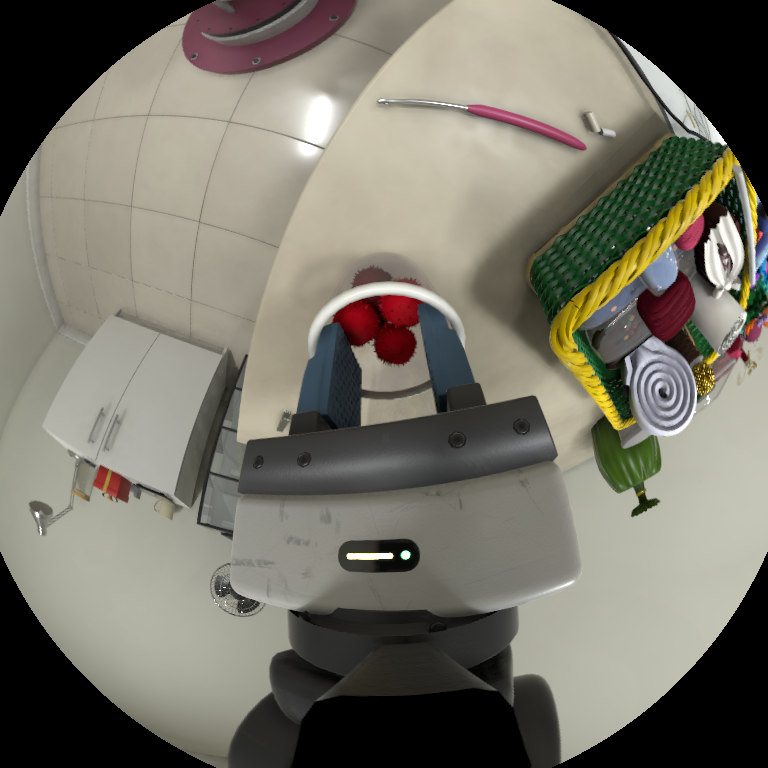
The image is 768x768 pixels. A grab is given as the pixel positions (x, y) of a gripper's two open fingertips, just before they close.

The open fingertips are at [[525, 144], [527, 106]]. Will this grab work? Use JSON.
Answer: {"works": true}

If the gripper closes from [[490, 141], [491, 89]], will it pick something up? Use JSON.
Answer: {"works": true}

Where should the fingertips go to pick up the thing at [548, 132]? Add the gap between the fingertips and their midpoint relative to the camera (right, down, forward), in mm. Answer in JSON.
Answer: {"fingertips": [[492, 137], [495, 94]], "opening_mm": 29, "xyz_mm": [59, -144, 70]}

